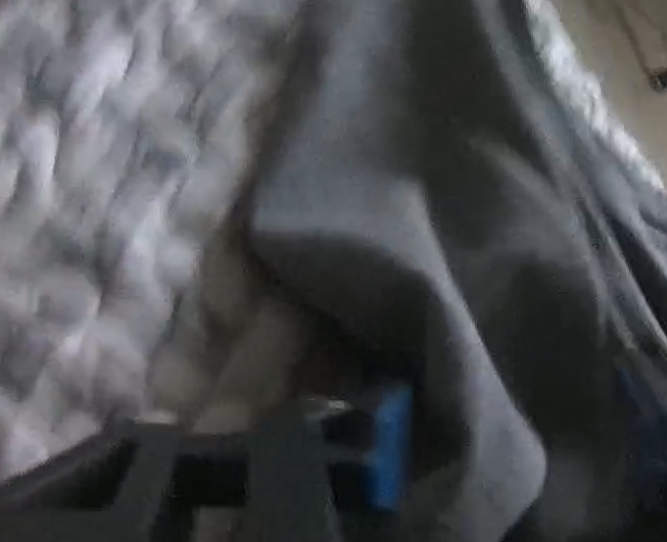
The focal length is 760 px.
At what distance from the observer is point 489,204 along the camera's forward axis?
0.208 m

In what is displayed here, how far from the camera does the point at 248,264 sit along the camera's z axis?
0.651 ft

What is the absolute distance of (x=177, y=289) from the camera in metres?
0.182

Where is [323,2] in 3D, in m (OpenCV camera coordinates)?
(-0.006, -0.090, 0.249)

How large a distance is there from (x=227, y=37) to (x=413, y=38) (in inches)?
2.59

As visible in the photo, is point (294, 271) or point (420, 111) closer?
point (294, 271)

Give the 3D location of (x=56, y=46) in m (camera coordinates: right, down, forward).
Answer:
(-0.074, -0.055, 0.183)

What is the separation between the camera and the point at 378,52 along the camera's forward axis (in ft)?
0.783

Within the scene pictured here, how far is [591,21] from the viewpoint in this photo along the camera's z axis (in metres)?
1.571

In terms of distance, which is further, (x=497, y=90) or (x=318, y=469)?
(x=497, y=90)

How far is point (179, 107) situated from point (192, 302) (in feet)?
0.178

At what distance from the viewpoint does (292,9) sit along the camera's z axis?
242 millimetres

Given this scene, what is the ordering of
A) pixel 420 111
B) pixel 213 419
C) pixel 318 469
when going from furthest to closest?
pixel 420 111
pixel 213 419
pixel 318 469

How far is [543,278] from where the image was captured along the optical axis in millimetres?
196

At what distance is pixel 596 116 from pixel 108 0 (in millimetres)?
257

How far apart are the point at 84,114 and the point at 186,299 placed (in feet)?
0.171

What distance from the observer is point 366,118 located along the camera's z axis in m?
0.222

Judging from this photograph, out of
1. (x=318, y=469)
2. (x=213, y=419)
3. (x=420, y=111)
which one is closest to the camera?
(x=318, y=469)

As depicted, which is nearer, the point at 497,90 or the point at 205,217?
the point at 205,217

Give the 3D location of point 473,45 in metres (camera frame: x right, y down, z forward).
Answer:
(0.046, -0.077, 0.249)

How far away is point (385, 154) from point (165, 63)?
0.222ft

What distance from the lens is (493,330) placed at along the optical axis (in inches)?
7.57
